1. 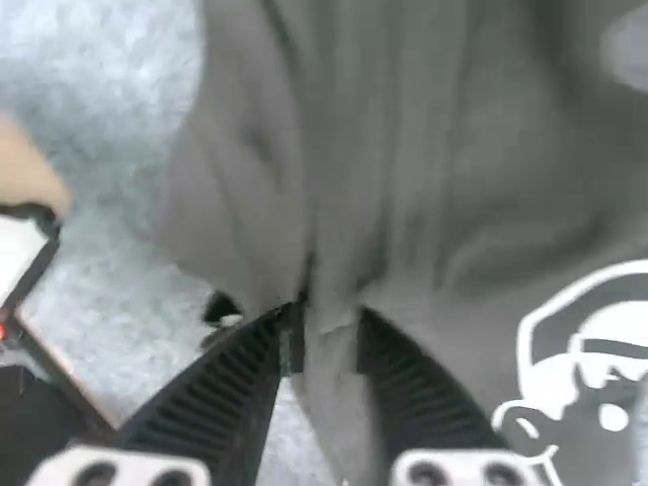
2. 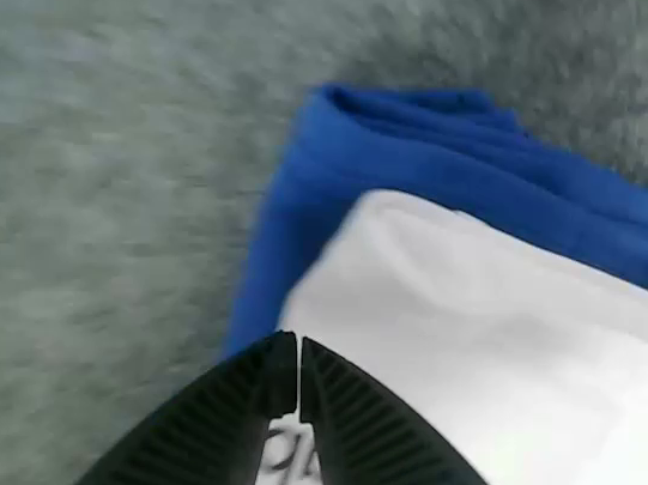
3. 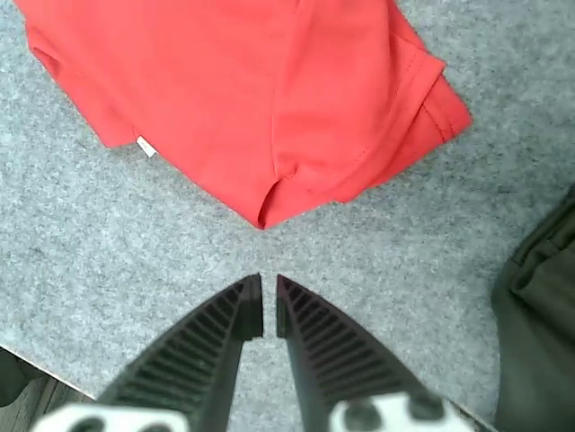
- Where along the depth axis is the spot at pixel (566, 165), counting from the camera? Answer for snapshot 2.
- 14.8 centimetres.
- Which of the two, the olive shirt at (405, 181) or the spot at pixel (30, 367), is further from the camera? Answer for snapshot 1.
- The spot at pixel (30, 367).
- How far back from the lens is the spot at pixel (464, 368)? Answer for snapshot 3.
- 24.5 centimetres.
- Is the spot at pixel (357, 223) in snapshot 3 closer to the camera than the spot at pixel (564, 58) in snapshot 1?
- No.
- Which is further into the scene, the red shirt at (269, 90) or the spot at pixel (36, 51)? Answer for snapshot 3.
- The spot at pixel (36, 51).
